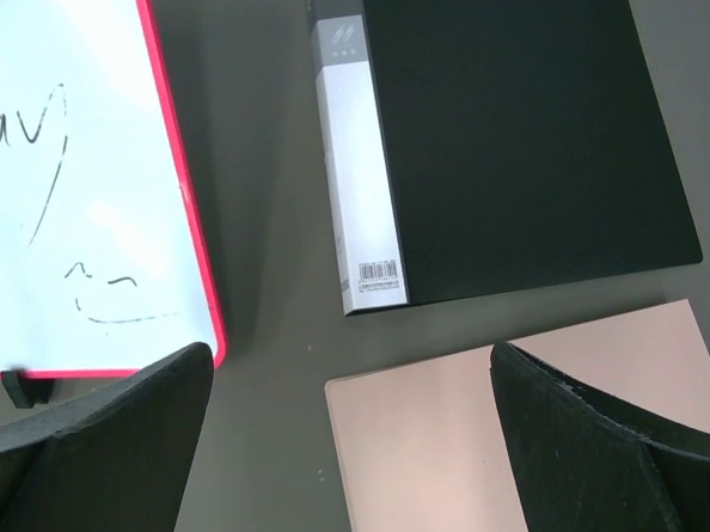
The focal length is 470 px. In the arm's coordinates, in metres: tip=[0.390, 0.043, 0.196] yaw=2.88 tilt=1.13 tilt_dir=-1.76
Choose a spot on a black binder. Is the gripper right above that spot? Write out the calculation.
Black binder: at (518, 129)
Spot straight below the gripper: (390, 381)
Offset right in the picture ≈ 0.096 m
Offset up in the picture ≈ 0.177 m
Picture right, in the arm's axes = (cos(yaw), sin(yaw)) = (cos(2.88), sin(2.88)) = (-0.966, 0.259)
Picture up, in the arm's axes = (-sin(yaw), cos(yaw)) = (-0.259, -0.966)
Move = offset right × picture right + offset up × picture up = 0.096 × (-0.966, 0.259) + 0.177 × (-0.259, -0.966) = (-0.139, -0.146) m
Target = tip + move = (0.390, 0.043) + (-0.139, -0.146) = (0.251, -0.103) m
Length of the move = √((-0.139)² + (-0.146)²) = 0.202 m
Lined up (within 0.02 m)? 0.202 ≥ 0.02, so no
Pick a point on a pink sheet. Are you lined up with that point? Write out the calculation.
Pink sheet: at (440, 458)
Spot straight below the gripper: (390, 381)
Offset right in the picture ≈ 0.032 m
Offset up in the picture ≈ -0.048 m
Picture right, in the arm's axes = (cos(yaw), sin(yaw)) = (cos(2.88), sin(2.88)) = (-0.966, 0.259)
Picture up, in the arm's axes = (-sin(yaw), cos(yaw)) = (-0.259, -0.966)
Move = offset right × picture right + offset up × picture up = 0.032 × (-0.966, 0.259) + (-0.048) × (-0.259, -0.966) = (-0.018, 0.055) m
Target = tip + move = (0.390, 0.043) + (-0.018, 0.055) = (0.372, 0.098) m
Length of the move = √((-0.018)² + 0.055²) = 0.058 m
Lined up (within 0.02 m)? 0.058 ≥ 0.02, so no
